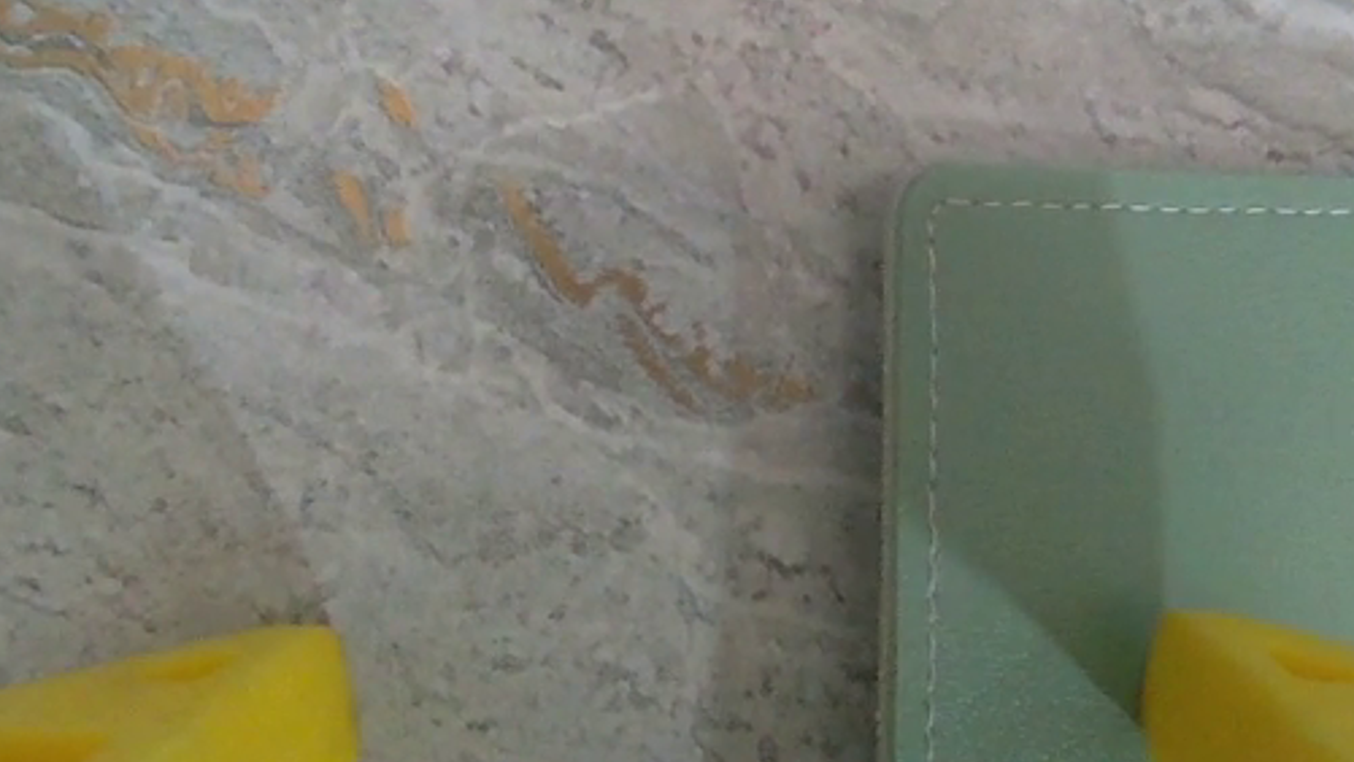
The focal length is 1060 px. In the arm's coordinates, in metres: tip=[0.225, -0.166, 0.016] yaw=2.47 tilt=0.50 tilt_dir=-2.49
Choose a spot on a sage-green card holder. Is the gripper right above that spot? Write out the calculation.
Sage-green card holder: pixel (1179, 387)
Going straight down, the gripper lands at: (735, 657)
Error right in the image ≈ 0.041 m
Error up in the image ≈ 0.025 m
Image right, in the arm's axes = (cos(yaw), sin(yaw)) = (cos(2.47), sin(2.47)) = (-0.783, 0.622)
Image up, in the arm's axes = (-sin(yaw), cos(yaw)) = (-0.622, -0.783)
Move = error right × image right + error up × image up = 0.041 × (-0.783, 0.622) + 0.025 × (-0.622, -0.783) = (-0.048, 0.006) m
Goal = tip + move = (0.225, -0.166) + (-0.048, 0.006) = (0.177, -0.160) m
Length of the move = √((-0.048)² + 0.006²) = 0.048 m
Lined up (within 0.02 m)? 0.048 ≥ 0.02, so no
